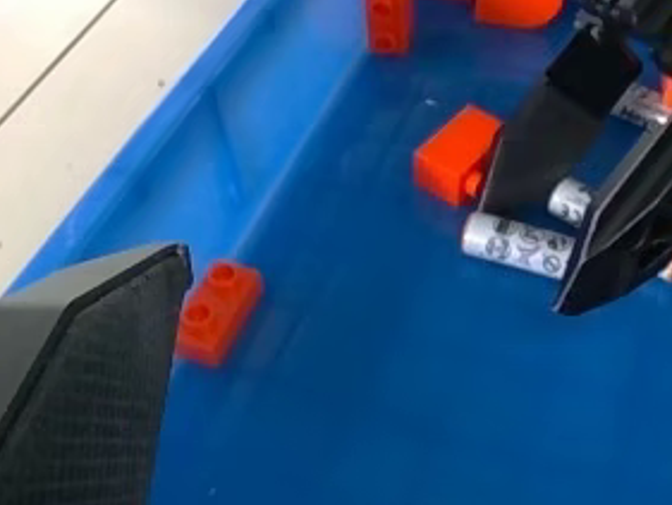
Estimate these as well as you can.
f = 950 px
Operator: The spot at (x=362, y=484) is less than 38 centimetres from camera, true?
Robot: yep
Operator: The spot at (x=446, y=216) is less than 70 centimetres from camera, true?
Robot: yep
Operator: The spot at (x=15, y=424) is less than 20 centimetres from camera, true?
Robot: yep
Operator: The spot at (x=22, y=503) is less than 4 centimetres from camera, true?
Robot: nope
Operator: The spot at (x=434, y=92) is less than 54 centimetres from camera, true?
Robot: yep
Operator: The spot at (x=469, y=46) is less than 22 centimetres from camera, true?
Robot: nope
